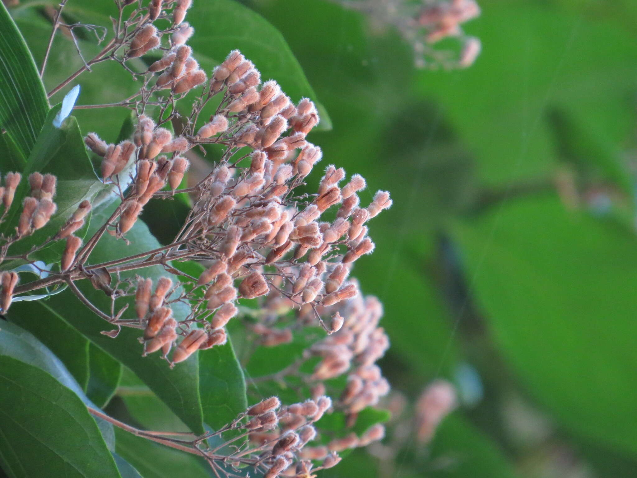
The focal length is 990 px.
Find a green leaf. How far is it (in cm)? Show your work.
Location: (128, 341)
Edges: (90, 229), (202, 431)
Size in pixels = sqrt((202 - 90)**2 + (431 - 229)**2) = 231 px
True size ~ 4.8 cm
Distance from the camera = focal length * true size / size in pixels = 990 * 4.8 / 231 = 20.6 cm
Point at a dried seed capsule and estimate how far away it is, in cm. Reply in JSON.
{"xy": [142, 297], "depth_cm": 18.7}
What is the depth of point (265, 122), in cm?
19.8
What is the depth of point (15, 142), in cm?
19.5
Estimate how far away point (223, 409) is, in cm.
21.9
